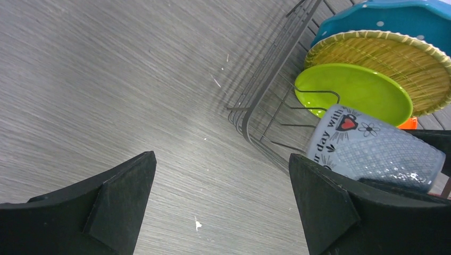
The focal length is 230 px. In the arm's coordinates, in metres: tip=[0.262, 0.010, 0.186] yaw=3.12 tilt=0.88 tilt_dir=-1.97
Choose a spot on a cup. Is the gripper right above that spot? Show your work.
Cup: at (359, 146)
Spot straight below the gripper: (170, 133)
Gap right in the picture ≈ 0.116 m
Gap up in the picture ≈ 0.001 m
Picture right, in the arm's axes = (cos(yaw), sin(yaw)) = (cos(3.12), sin(3.12)) = (-1.000, 0.022)
Picture up, in the arm's axes = (-sin(yaw), cos(yaw)) = (-0.022, -1.000)
Move = gap right × picture right + gap up × picture up = 0.116 × (-1.000, 0.022) + 0.001 × (-0.022, -1.000) = (-0.116, 0.002) m
New position = tip + move = (0.262, 0.010) + (-0.116, 0.002) = (0.146, 0.012) m
Length of the move = √((-0.116)² + 0.002²) = 0.116 m
Lined up (within 0.02 m)? 0.116 ≥ 0.02, so no
